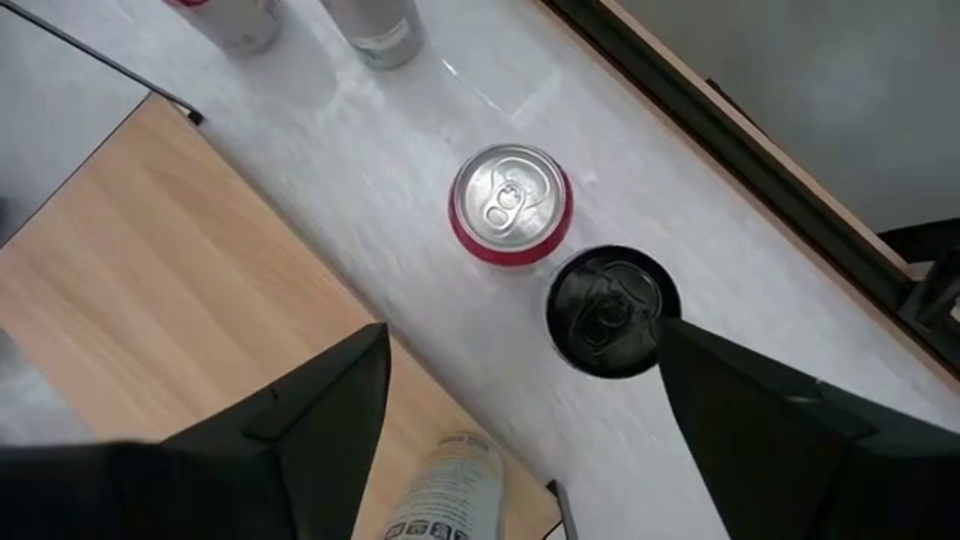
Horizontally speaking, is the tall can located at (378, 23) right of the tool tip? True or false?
false

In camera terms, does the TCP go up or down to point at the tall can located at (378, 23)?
up

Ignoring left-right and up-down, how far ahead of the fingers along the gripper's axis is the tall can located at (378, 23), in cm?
26.0

